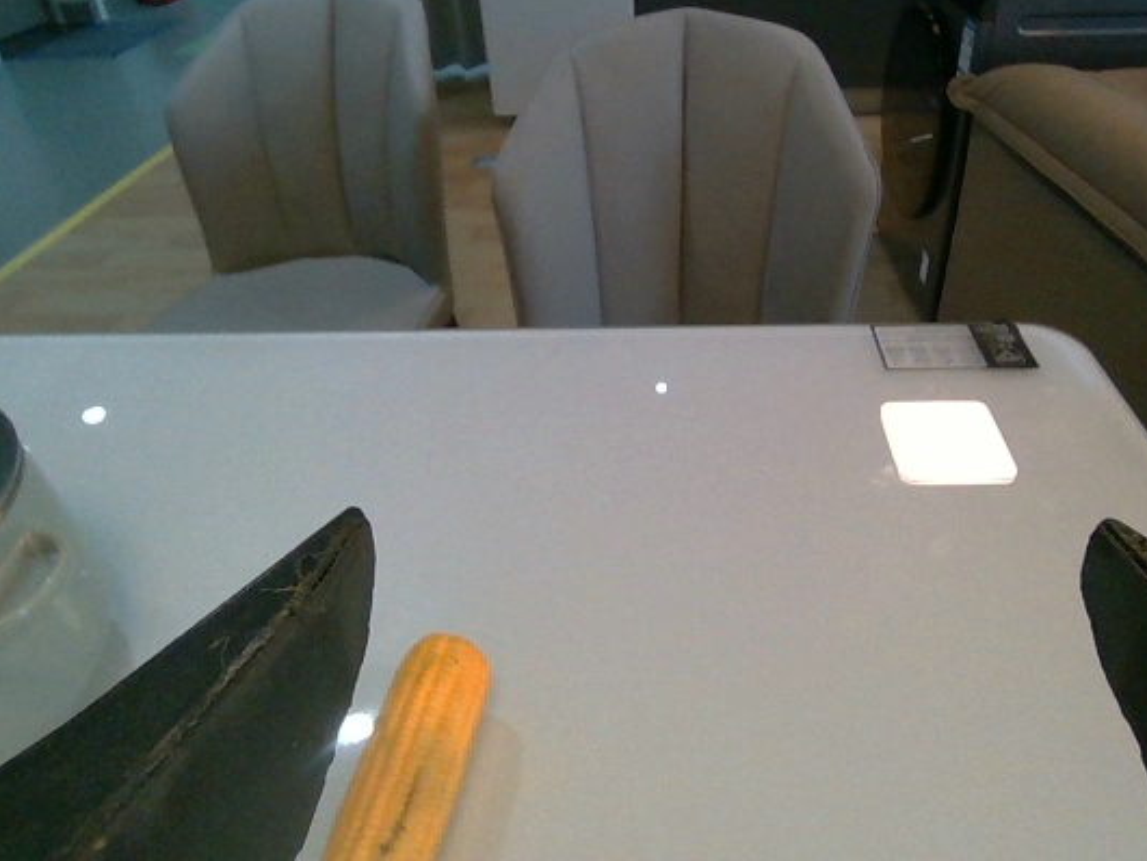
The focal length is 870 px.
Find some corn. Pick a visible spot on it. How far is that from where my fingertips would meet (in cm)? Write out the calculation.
Where the fingertips would meet: at (724, 545), depth ≈ 10.0 cm
Corn: at (407, 753), depth ≈ 40.0 cm
Forward = object depth - fingertip depth = 40.0 - 10.0 = 30.0 cm
Right of the fingertips ≈ -12.4 cm
Down from the fingertips ≈ 16.5 cm
Distance = sqrt(forward^2 + right^2 + down^2) = sqrt(30.0^2 + (-12.4)^2 + 16.5^2) = 36.4 cm
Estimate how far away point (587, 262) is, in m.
1.105
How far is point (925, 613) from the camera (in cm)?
53.8
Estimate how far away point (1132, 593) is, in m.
0.091
